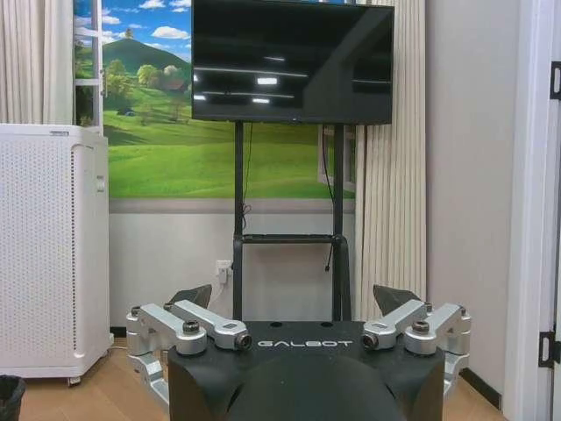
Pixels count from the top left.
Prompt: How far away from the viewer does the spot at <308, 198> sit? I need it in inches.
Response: 74.6 in

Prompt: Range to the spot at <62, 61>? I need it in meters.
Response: 1.688 m

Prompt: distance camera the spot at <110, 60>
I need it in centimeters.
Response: 181.0 cm

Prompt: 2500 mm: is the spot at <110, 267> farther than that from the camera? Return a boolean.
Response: False

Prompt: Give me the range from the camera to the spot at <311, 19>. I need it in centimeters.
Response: 159.8 cm

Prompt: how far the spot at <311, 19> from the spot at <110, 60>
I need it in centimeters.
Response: 106.8 cm

